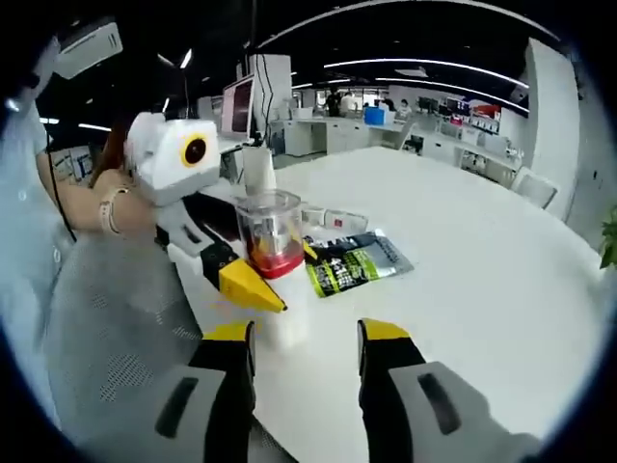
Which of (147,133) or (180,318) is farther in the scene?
(180,318)

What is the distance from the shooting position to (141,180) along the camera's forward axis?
12.9 centimetres

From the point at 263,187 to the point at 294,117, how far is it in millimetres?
3826

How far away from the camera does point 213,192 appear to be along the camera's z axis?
0.179m

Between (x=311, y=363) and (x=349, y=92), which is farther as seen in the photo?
(x=349, y=92)

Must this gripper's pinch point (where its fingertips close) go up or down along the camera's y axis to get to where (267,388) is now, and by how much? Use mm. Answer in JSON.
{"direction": "down", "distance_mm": 106}

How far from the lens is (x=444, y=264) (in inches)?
11.23

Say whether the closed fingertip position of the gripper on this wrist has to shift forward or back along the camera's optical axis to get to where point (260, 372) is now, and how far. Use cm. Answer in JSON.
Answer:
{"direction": "forward", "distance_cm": 4.7}

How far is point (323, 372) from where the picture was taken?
0.174m

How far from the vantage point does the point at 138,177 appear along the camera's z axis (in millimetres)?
130

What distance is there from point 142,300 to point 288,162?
3.500 meters

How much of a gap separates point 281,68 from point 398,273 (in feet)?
16.351

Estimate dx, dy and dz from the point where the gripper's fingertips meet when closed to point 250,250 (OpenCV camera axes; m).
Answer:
(-0.051, -0.042, 0.009)

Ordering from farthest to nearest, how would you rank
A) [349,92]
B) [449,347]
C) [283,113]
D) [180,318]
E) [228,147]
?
[349,92] → [283,113] → [228,147] → [180,318] → [449,347]

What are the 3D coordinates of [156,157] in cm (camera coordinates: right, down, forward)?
(-11.4, -5.6, 11.6)

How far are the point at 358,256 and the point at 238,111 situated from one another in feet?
2.183

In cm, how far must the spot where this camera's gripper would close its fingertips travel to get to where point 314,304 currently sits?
13.1

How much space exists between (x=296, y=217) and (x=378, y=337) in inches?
3.38

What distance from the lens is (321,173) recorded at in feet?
2.244

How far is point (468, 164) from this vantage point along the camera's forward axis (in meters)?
3.075

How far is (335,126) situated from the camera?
273.3 cm

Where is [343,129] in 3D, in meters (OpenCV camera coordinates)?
(0.533, -1.473, 2.667)

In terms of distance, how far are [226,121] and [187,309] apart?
0.782 metres

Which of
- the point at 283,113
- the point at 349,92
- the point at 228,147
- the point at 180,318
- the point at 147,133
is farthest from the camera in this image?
the point at 349,92

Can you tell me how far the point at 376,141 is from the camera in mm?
2528

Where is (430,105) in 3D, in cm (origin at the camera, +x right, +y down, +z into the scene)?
(298.1, -302.9, 353.9)
